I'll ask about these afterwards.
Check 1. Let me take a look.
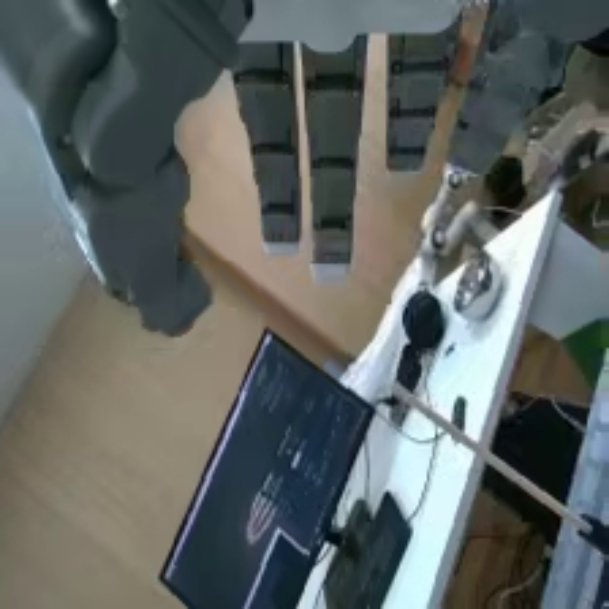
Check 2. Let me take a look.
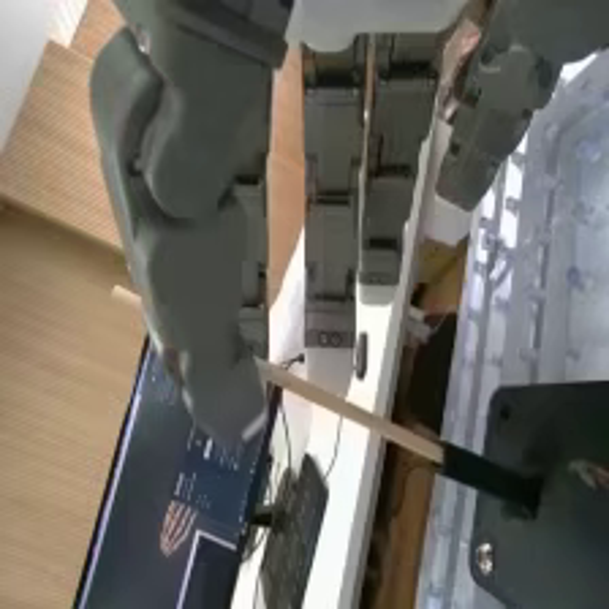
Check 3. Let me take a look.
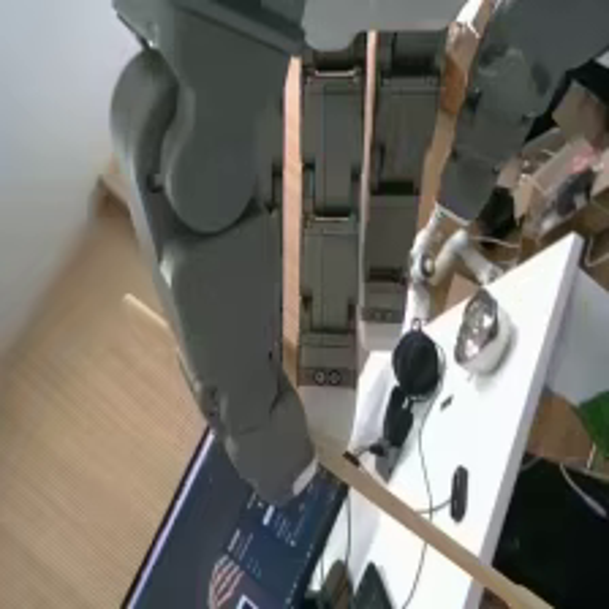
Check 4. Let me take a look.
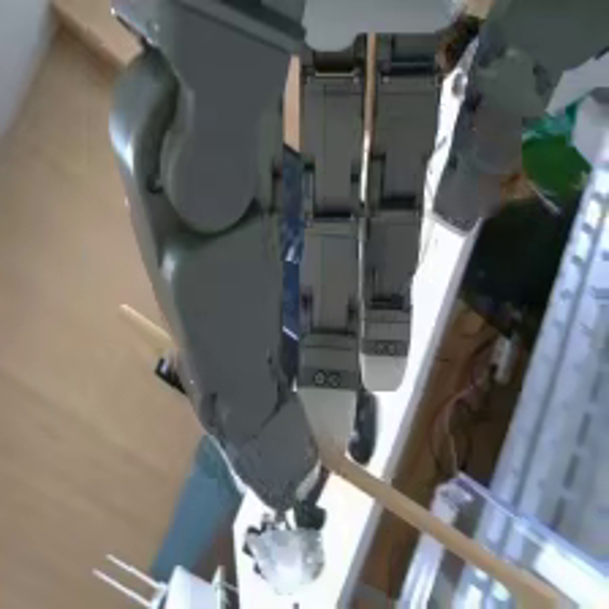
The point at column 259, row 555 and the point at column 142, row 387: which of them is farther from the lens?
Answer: The point at column 142, row 387.
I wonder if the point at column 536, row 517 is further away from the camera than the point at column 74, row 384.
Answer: No.
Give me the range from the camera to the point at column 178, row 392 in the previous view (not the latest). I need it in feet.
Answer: Approx. 8.0 ft.
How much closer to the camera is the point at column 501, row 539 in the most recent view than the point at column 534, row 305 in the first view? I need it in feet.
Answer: 1.3 ft.
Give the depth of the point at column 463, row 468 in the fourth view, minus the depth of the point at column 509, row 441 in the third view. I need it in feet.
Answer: 2.7 ft.
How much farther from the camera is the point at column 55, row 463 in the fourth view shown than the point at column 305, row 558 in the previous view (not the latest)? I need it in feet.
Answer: 5.0 ft.
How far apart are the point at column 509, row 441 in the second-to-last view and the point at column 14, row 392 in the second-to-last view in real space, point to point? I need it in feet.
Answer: Approx. 9.0 ft.
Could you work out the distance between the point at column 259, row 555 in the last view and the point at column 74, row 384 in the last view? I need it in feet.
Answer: Approx. 7.3 ft.
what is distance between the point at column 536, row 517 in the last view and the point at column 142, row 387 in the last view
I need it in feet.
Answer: Approx. 8.2 ft.
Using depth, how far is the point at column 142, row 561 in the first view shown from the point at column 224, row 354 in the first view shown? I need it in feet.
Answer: Approx. 3.6 ft.
